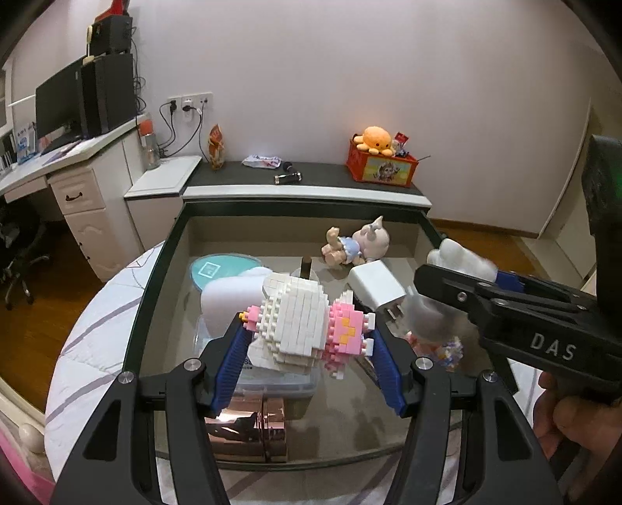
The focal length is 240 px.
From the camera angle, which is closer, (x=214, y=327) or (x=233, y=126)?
(x=214, y=327)

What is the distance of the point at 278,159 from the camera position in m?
1.175

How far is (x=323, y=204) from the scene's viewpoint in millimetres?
252

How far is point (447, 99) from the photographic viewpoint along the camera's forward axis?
1.040 meters

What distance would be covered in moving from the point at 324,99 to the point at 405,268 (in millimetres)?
1093

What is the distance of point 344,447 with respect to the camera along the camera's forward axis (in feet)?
0.424

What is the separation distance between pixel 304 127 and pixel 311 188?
38.0 cm

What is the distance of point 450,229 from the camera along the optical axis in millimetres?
1715

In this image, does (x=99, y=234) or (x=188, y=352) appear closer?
(x=188, y=352)

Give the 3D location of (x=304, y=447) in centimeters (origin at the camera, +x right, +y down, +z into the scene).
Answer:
(-0.4, 13.6, 12.8)

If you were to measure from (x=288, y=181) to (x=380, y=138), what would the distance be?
19.01 inches

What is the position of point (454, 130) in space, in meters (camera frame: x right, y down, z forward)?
(0.917, -0.776, 1.181)

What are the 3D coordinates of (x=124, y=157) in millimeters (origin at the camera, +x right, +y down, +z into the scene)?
(-834, -431, 773)

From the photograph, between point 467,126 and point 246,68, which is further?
point 467,126

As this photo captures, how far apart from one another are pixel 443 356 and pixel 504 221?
2.488m

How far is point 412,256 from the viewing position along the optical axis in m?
0.290

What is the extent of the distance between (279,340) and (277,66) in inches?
48.14

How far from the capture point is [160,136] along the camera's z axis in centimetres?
99.5

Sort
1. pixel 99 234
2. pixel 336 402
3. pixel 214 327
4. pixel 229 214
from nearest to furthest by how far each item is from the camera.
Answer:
pixel 214 327 → pixel 336 402 → pixel 229 214 → pixel 99 234

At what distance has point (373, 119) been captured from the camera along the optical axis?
1127 millimetres

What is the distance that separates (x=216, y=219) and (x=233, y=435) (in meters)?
0.206

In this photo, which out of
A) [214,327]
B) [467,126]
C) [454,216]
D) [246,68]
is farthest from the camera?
[454,216]

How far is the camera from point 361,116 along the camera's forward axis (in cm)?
111.3
